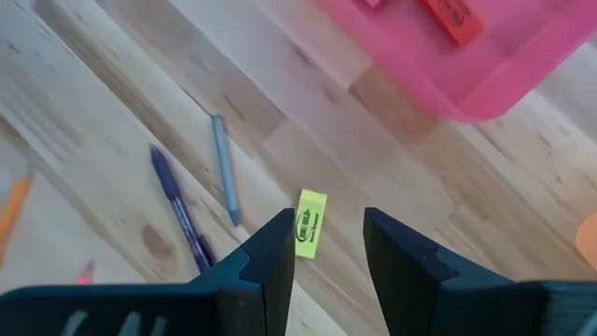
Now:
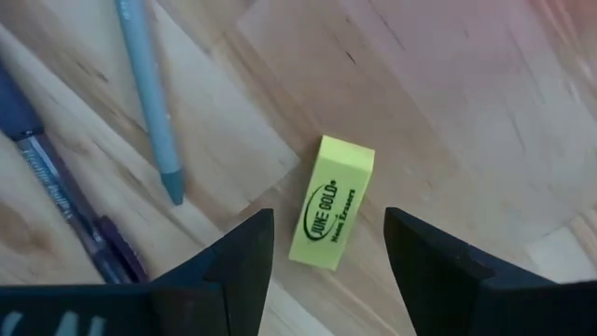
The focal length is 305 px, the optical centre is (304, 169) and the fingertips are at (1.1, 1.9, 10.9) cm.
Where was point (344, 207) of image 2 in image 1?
[314, 223]
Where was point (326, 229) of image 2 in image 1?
[307, 235]
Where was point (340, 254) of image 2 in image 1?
[315, 249]
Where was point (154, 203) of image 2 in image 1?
[224, 228]
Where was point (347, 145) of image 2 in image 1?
[313, 192]
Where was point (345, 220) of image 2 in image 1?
[315, 230]
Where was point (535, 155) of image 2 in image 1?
[408, 193]
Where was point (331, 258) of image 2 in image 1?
[311, 251]
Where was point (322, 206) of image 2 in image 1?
[303, 223]
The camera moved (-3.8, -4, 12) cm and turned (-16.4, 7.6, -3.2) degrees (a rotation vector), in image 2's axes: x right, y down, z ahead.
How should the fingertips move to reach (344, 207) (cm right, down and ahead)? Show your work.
Match in image 1: (314, 223)
Lens distortion: small
With the camera's turn undone = (314, 223) rotated by (16.4, -7.6, 3.2) degrees = (273, 134)
Disparity in y = 134 − 207 = -73 px
Pixels from centre = 134 − 169 = -35 px
Depth = (focal length × move down − pixels from centre × move ahead) ÷ disparity = (305 × (-4) − (-35) × 12) ÷ (-73) = (-1220 − (-420)) ÷ (-73) = -800 ÷ (-73) = 11.0 cm
Right of the camera = (x − centre x) × depth ÷ focal length = (344 − 304) × 11.0 ÷ 305 = 1.4 cm
Down from the camera = (y − centre y) × depth ÷ focal length = (207 − 169) × 11.0 ÷ 305 = 1.4 cm
Offset = (right, down, depth) − fingertips = (1.4, 1.4, 11.0) − (1.1, 1.9, 10.9) = (0.3, -0.5, 0.1) cm
Would the fingertips close on that exact spot? yes
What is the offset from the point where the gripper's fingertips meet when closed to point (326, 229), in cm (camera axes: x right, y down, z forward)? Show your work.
Match in image 1: (307, 235)
Lens distortion: small
With the camera's turn undone = (307, 235) rotated by (16.4, -7.6, 3.2) degrees = (265, 146)
Disparity in y = 146 − 229 = -83 px
Pixels from centre = 146 − 169 = -23 px
Depth = (focal length × move down − pixels from centre × move ahead) ÷ disparity = (305 × (-4) − (-23) × 12) ÷ (-83) = (-1220 − (-276)) ÷ (-83) = -944 ÷ (-83) = 11.4 cm
Right of the camera = (x − centre x) × depth ÷ focal length = (326 − 304) × 11.4 ÷ 305 = 0.8 cm
Down from the camera = (y − centre y) × depth ÷ focal length = (229 − 169) × 11.4 ÷ 305 = 2.2 cm
Offset = (right, down, depth) − fingertips = (0.8, 2.2, 11.4) − (1.1, 1.9, 10.9) = (-0.3, 0.3, 0.5) cm
Would the fingertips close on that exact spot? yes
